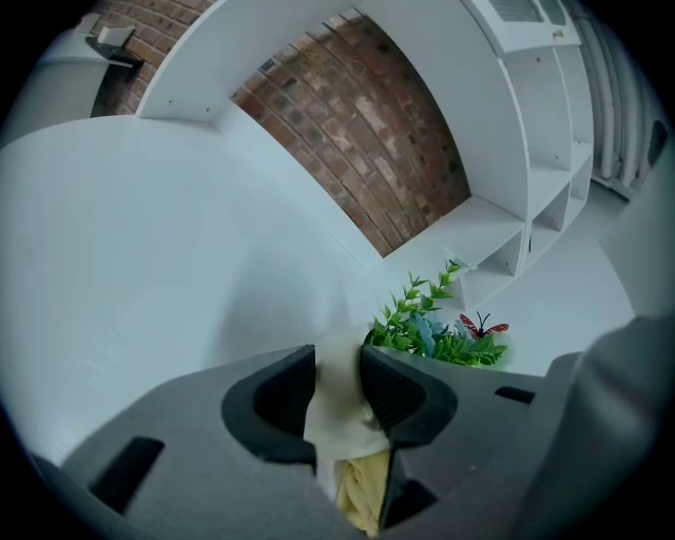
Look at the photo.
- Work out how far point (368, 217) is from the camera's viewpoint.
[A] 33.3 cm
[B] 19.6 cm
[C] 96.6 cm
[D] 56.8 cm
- D
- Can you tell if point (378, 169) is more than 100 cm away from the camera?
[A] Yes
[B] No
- B
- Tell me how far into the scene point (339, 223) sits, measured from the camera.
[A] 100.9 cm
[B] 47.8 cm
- B
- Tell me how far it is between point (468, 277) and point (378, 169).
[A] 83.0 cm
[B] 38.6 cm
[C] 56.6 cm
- C
